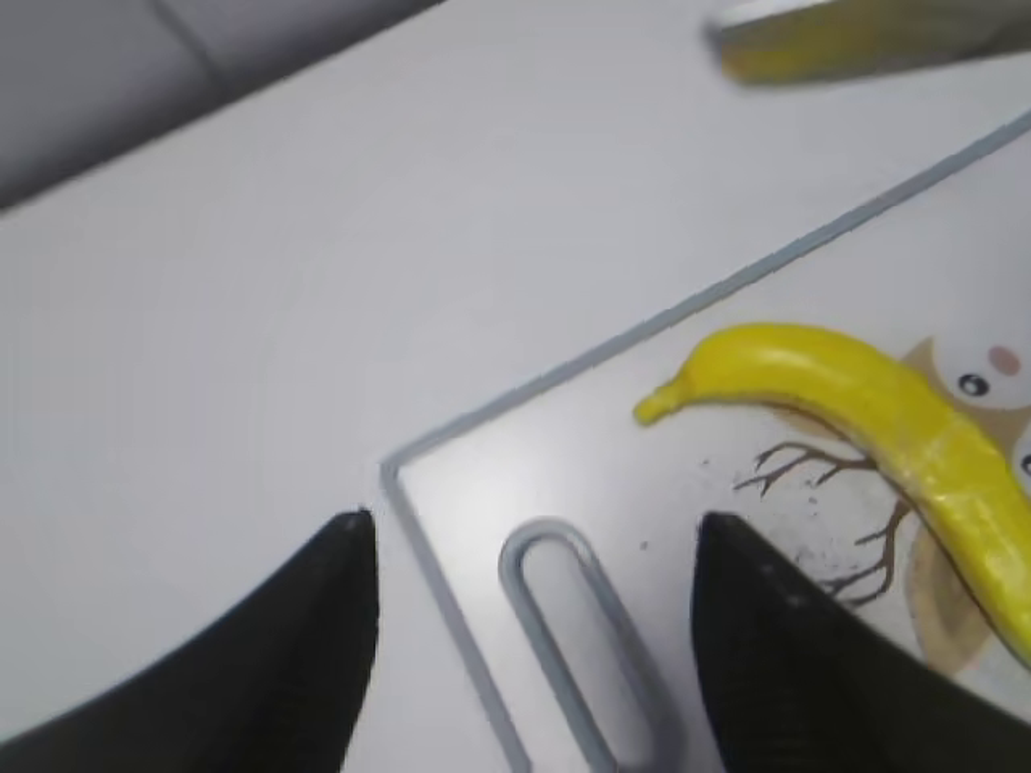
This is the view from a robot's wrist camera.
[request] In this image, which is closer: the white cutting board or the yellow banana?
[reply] the yellow banana
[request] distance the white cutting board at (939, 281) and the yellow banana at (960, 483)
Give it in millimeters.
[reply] about 96 millimeters
